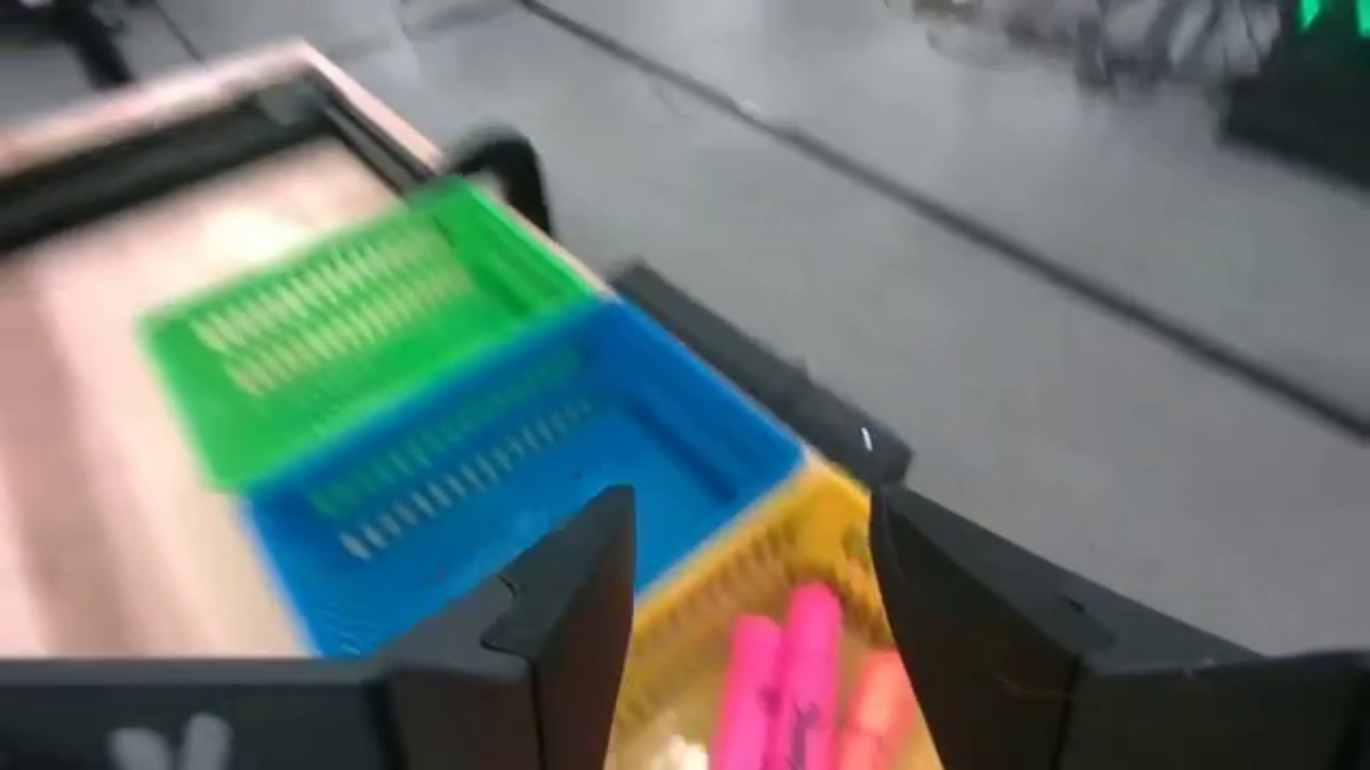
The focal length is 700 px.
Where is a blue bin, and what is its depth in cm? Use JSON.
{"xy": [591, 409], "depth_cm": 30.7}
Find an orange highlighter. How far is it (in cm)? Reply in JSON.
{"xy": [883, 704], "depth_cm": 21.4}
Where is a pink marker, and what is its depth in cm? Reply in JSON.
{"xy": [805, 709], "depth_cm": 21.0}
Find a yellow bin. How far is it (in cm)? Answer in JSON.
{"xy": [797, 542], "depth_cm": 23.3}
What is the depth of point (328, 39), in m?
2.61
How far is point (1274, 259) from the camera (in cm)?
168.3
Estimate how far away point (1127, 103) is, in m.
2.22
